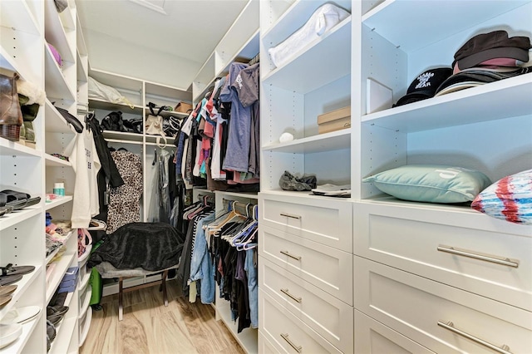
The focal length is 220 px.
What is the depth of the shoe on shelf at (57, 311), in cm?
118.4
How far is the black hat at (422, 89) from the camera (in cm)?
74.8
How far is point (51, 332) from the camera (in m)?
1.07
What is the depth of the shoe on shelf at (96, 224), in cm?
207.4
